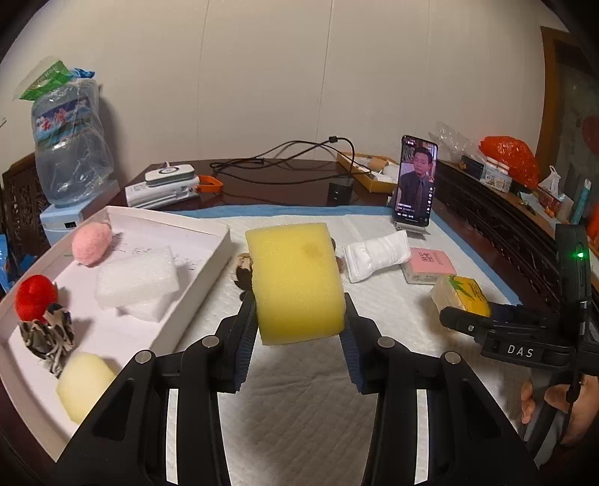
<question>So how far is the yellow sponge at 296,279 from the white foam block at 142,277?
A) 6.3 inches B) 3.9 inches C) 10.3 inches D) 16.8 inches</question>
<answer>A) 6.3 inches</answer>
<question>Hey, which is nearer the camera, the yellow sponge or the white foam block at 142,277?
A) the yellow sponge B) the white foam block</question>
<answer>A) the yellow sponge</answer>
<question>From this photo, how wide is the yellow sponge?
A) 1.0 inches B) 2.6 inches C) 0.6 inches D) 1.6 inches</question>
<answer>D) 1.6 inches</answer>
